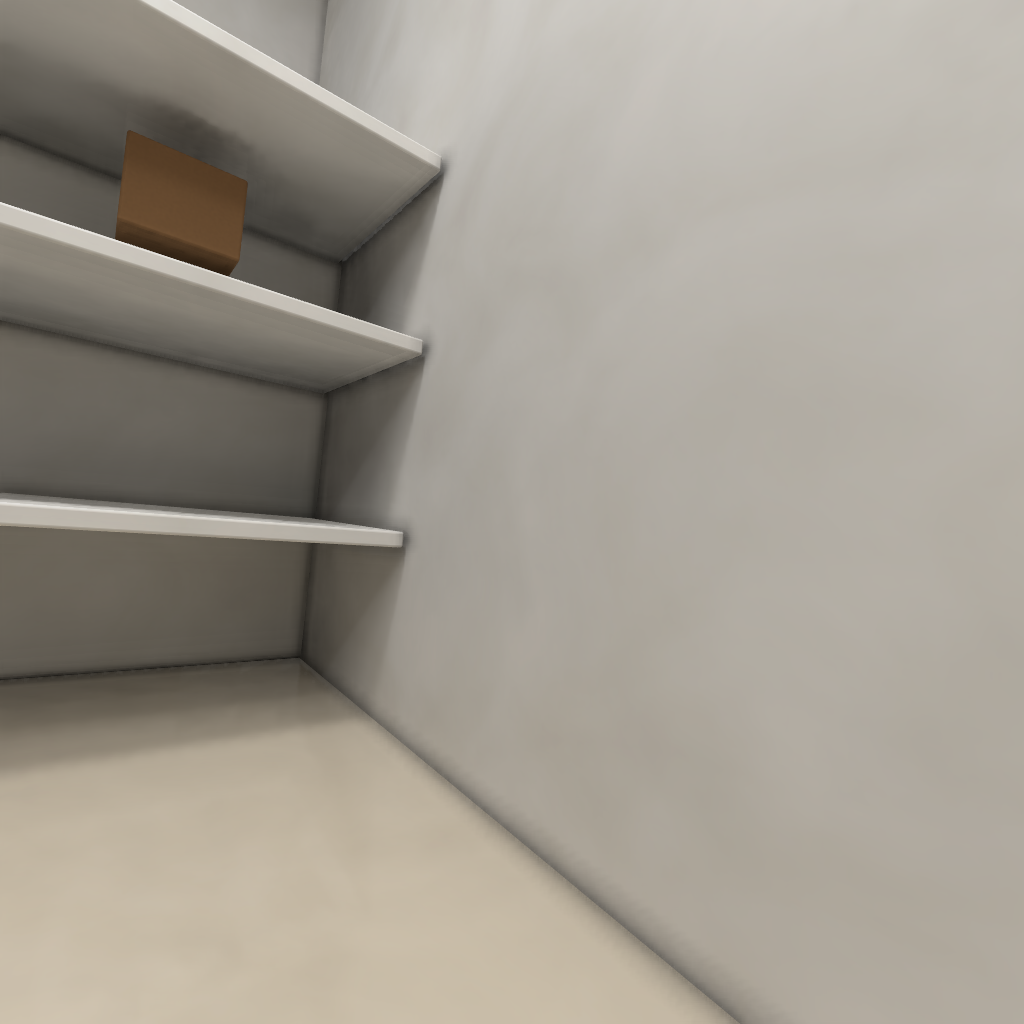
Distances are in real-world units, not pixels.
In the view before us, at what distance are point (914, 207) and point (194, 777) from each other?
1.065 metres

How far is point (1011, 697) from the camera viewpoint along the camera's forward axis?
0.350 metres

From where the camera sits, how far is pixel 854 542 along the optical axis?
1.409 ft

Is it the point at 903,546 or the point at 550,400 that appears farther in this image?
the point at 550,400

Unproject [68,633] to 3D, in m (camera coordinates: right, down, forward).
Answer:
(-0.947, 0.259, 1.143)

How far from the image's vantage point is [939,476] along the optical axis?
1.280 ft

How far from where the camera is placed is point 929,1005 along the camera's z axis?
36.8 centimetres

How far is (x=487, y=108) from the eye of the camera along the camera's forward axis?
93.9 centimetres

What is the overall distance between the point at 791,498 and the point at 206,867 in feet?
2.379

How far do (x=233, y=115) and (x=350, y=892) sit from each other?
1204 mm

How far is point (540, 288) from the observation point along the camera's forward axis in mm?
776

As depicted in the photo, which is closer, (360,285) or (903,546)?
(903,546)

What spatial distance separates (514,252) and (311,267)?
0.833 m

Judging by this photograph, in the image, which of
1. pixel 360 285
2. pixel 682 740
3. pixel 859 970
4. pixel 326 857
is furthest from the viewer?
pixel 360 285

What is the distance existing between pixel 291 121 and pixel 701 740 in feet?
3.773

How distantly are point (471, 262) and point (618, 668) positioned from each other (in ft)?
2.367

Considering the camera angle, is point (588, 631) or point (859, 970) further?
point (588, 631)

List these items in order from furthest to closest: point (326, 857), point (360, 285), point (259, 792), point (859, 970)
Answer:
point (360, 285) > point (259, 792) > point (326, 857) > point (859, 970)

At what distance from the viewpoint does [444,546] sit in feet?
3.013

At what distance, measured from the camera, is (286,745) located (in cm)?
91.7

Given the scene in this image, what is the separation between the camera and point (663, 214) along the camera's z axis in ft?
2.007

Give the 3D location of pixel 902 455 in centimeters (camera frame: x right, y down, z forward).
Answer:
(29.9, -4.3, 40.9)

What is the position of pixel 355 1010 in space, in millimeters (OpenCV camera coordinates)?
(-129, 412, 443)
